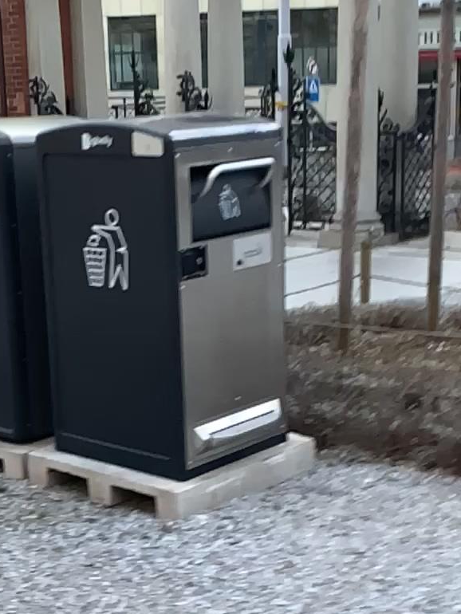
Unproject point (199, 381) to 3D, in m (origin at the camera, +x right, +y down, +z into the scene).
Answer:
(-0.11, 0.26, 4.47)

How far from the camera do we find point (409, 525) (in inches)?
169

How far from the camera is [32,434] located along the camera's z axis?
195 inches

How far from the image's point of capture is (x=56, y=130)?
4.68 metres

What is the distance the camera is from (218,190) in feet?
14.5

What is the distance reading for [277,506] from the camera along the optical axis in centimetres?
448

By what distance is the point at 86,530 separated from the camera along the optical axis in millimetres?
4318

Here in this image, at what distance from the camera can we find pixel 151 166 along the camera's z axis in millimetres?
4286

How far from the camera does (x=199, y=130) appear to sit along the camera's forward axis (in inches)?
174

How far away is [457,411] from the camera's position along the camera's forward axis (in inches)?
189
